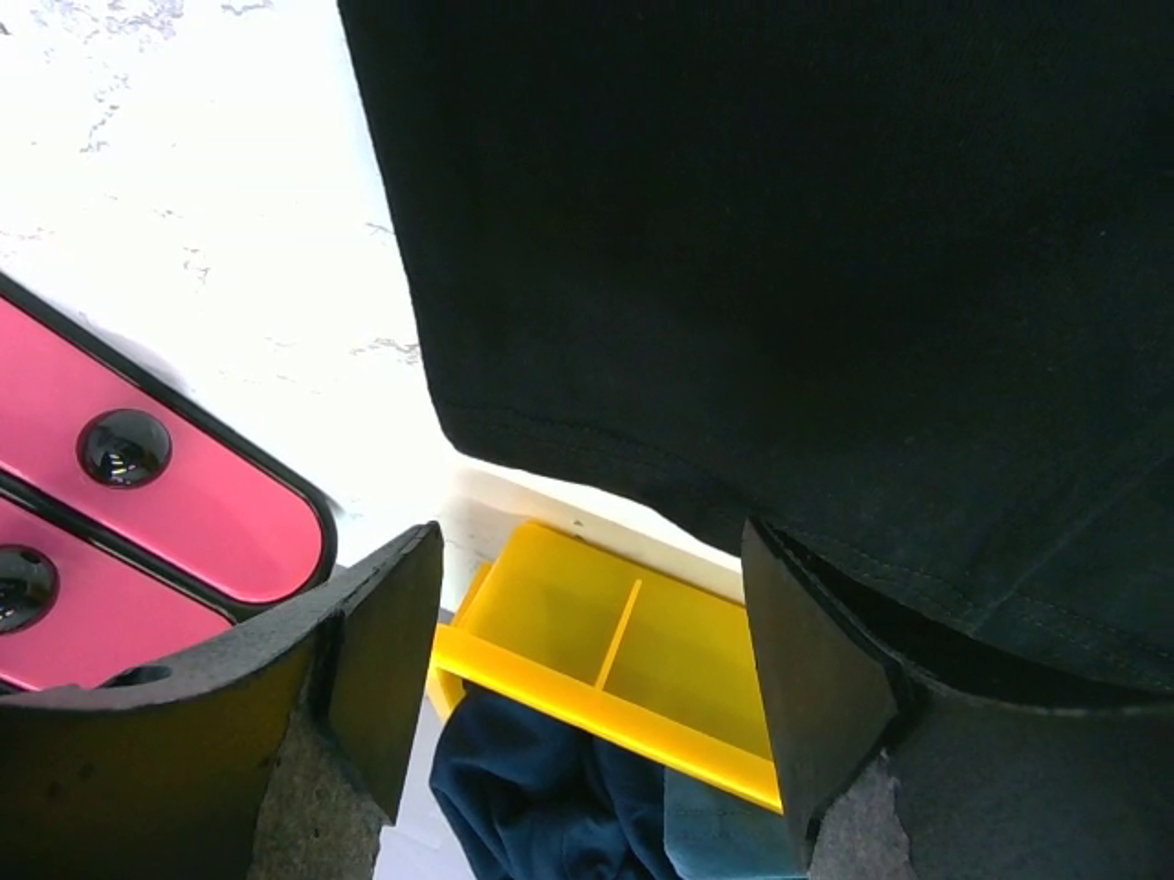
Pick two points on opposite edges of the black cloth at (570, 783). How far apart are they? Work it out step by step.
Actual span ≈ 7.8 cm
Edges: (431, 783), (663, 783)
Span in pixels = 663 − 431 = 232 px
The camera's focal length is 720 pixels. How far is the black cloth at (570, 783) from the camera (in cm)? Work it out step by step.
Depth = focal length × actual span ÷ span in pixels = 720 × 7.8 ÷ 232 = 24.2 cm
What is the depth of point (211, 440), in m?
0.30
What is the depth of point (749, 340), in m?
0.14
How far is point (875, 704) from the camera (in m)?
0.08
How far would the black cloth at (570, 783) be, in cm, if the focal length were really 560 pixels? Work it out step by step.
Depth = focal length × actual span ÷ span in pixels = 560 × 7.8 ÷ 232 = 18.8 cm
